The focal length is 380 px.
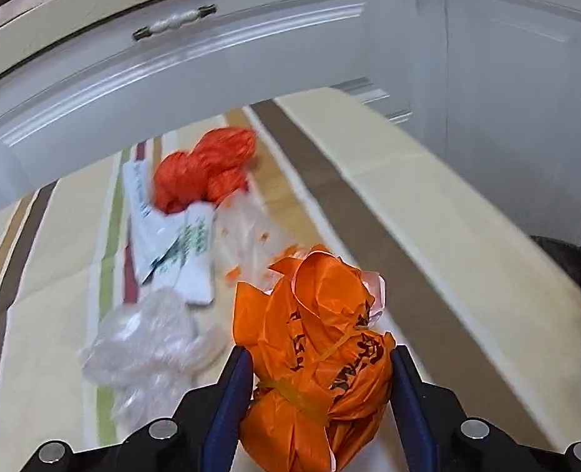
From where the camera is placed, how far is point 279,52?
0.555m

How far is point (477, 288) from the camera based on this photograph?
0.598 feet

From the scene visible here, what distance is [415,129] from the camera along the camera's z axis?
0.747 meters

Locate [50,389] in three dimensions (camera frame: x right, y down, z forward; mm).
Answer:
(-148, 89, 187)

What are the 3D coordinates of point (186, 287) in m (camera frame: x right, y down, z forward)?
(-0.060, 0.029, 0.215)

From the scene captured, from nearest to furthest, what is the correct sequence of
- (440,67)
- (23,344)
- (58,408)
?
(58,408) → (23,344) → (440,67)

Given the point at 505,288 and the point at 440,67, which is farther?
the point at 440,67

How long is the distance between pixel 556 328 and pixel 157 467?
18.1cm

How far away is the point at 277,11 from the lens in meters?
0.514

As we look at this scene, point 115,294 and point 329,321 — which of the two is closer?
point 329,321

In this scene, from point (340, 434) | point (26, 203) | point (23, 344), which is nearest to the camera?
point (340, 434)

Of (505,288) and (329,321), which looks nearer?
(329,321)

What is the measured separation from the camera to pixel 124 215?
312 mm

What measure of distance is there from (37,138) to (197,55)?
0.268 meters

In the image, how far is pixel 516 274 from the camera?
0.183 m

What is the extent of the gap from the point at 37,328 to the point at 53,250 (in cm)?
9.3

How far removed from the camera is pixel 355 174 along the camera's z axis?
0.283 m

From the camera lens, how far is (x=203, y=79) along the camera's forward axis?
21.02 inches

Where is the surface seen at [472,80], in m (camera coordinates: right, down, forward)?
(0.302, -0.270, 0.566)

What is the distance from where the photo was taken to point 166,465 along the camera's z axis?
0.067m

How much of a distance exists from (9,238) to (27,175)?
0.200 metres

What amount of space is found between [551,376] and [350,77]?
600 mm

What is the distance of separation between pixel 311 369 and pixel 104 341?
0.355ft
